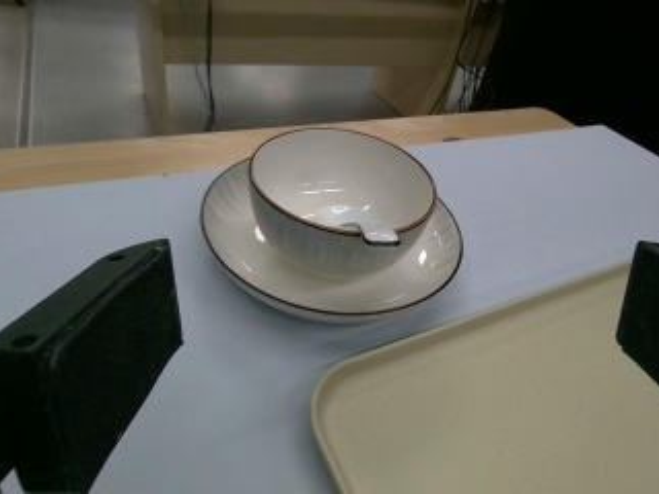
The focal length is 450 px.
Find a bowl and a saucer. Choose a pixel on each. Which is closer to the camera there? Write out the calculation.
Bowl: pixel (344, 190), depth ≈ 32.0 cm
Saucer: pixel (363, 299), depth ≈ 28.2 cm
Depths: 28.2 < 32.0
Closer: saucer
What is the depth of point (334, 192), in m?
0.320
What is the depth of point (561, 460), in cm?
23.2
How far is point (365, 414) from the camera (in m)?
0.232
